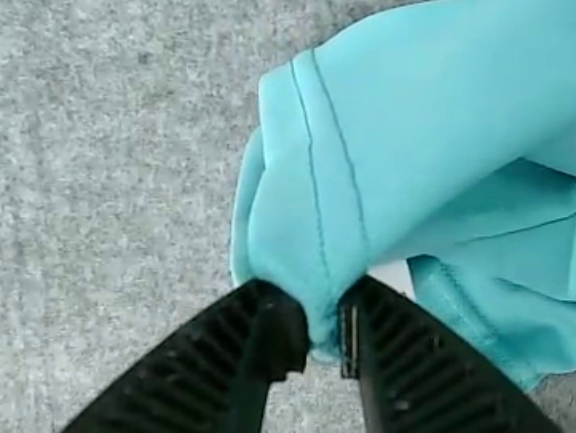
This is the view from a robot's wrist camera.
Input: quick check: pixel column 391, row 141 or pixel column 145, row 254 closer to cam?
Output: pixel column 391, row 141
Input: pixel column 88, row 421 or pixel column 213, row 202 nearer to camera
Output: pixel column 88, row 421
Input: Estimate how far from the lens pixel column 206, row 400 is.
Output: 9.9 cm
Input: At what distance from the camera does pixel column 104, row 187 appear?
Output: 26.5 cm
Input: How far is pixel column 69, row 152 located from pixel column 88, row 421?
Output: 18.2 cm
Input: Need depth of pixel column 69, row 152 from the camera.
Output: 26.3 cm
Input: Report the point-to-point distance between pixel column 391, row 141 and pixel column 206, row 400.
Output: 7.5 cm
